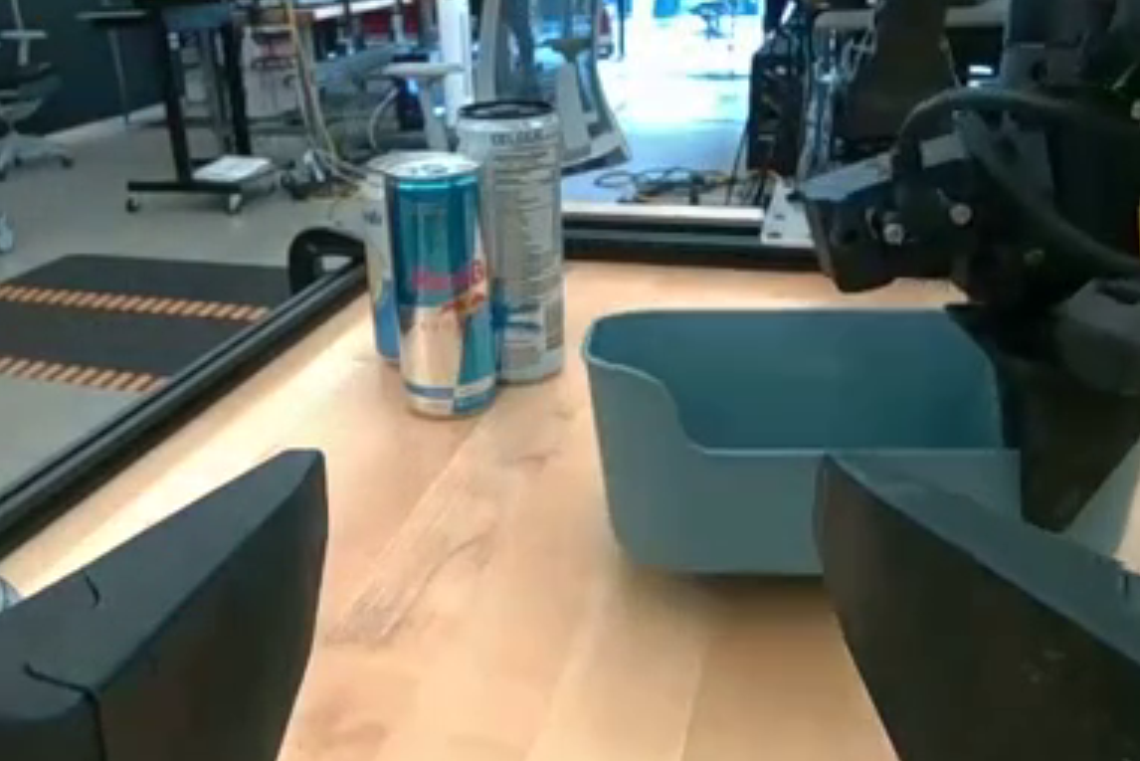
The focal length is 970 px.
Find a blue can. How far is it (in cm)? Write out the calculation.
Location: (431, 180)
Opposite edges: (427, 152), (454, 413)
Span in the image = sqrt((454 - 427)^2 + (413 - 152)^2) = 262 px
Real span: about 15.2 cm
Distance from the camera = focal length * real span / span in the image = 970 * 15.2 / 262 = 56.3 cm
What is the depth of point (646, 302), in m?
0.735
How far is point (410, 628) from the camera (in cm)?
39.5
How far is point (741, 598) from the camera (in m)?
0.398
